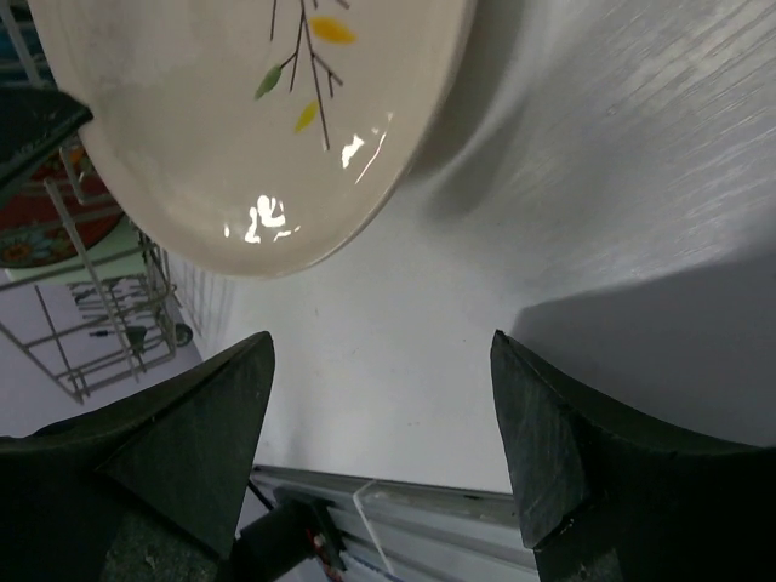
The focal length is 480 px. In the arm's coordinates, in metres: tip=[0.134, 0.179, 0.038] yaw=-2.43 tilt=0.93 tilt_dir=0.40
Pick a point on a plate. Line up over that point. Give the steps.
Plate: pixel (257, 127)
Going straight down, the gripper lands at: (465, 303)
Gap right in the picture: about -0.075 m
Gap up in the picture: about 0.050 m
Picture right, in the arm's axes = (cos(yaw), sin(yaw)) = (cos(-2.43), sin(-2.43)) = (-0.757, -0.653)
Picture up, in the arm's axes = (-sin(yaw), cos(yaw)) = (0.653, -0.757)
Move = gap right * picture right + gap up * picture up = -0.075 * (-0.757, -0.653) + 0.050 * (0.653, -0.757) = (0.089, 0.011) m
New position = tip + move = (0.134, 0.179) + (0.089, 0.011) = (0.223, 0.190) m
Length of the move = sqrt(0.089^2 + 0.011^2) = 0.090 m
Lined up before the move (within 0.02 m)? 0.090 >= 0.02, so no
